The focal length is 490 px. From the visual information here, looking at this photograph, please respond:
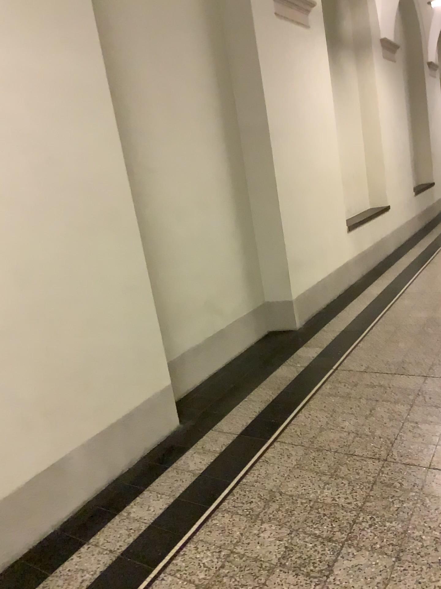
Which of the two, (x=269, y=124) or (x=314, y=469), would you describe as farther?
(x=269, y=124)

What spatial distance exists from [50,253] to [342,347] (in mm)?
2516

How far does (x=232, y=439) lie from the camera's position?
9.37ft

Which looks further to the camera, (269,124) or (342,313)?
(342,313)

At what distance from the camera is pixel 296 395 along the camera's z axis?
10.7ft

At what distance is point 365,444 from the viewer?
256cm

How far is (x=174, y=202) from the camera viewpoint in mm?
3568

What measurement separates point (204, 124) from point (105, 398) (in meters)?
2.35

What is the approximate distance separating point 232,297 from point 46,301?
211 centimetres

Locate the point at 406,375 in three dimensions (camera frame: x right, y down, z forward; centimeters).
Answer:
(124, 58, 324)

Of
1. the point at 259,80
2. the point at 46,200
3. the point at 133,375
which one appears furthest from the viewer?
the point at 259,80

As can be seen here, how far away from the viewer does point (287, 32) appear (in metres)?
4.57

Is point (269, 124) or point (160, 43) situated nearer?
point (160, 43)

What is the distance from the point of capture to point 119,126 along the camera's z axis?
3.12 meters

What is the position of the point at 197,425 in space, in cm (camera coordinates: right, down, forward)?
(-14, 87, 309)

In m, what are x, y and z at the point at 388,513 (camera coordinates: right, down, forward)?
(0.70, 0.94, 2.04)

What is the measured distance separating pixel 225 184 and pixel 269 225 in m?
0.58

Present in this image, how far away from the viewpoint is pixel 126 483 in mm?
2586

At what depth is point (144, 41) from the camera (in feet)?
10.8

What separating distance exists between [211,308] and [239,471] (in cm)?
163

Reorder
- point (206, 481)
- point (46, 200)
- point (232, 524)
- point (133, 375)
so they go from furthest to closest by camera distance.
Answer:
point (133, 375), point (206, 481), point (46, 200), point (232, 524)

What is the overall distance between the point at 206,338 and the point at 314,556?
215 cm

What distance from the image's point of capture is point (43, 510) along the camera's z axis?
7.52ft
